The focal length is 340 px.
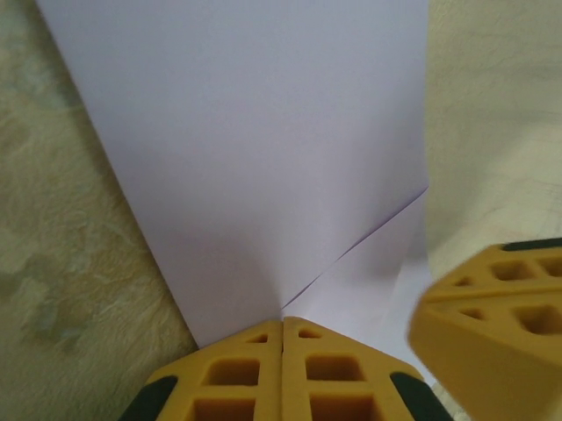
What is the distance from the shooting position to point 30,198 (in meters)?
0.05

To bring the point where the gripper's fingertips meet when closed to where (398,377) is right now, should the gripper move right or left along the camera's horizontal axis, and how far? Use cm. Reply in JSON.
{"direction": "right", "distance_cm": 2.1}

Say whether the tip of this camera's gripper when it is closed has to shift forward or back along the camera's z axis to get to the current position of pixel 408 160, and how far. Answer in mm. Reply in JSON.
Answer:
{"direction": "forward", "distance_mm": 23}

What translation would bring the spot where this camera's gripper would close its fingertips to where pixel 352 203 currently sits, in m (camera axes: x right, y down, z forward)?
(0.022, -0.036, 0.009)

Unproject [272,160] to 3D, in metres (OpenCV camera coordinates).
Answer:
(-0.001, -0.011, 0.078)

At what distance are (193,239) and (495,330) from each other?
0.07 m

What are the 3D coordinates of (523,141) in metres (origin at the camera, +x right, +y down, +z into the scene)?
(0.144, -0.039, 0.198)

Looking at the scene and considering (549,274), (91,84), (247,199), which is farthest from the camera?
(549,274)

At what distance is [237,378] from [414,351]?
0.06 metres

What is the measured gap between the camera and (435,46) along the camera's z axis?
4.29 inches

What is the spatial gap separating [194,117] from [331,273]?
0.06m

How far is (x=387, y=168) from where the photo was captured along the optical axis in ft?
0.36

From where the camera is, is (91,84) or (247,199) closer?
(91,84)

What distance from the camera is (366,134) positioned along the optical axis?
9.8 centimetres

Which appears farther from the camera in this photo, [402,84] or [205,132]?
[402,84]

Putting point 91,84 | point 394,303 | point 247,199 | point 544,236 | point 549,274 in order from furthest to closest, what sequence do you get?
point 544,236, point 394,303, point 549,274, point 247,199, point 91,84

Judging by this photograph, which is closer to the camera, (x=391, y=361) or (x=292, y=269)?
(x=391, y=361)

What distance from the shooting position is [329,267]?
102 mm

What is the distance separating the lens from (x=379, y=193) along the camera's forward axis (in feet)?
0.36

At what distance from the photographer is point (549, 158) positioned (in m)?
0.25

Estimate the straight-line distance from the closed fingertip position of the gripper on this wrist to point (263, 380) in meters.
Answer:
0.03

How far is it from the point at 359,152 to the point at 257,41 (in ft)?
0.15

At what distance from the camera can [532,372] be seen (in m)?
0.07

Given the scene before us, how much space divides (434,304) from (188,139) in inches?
3.11

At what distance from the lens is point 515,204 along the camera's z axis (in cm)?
22.1

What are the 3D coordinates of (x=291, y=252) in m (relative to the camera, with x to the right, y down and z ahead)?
(0.004, 0.011, 0.090)

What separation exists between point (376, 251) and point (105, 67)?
0.10m
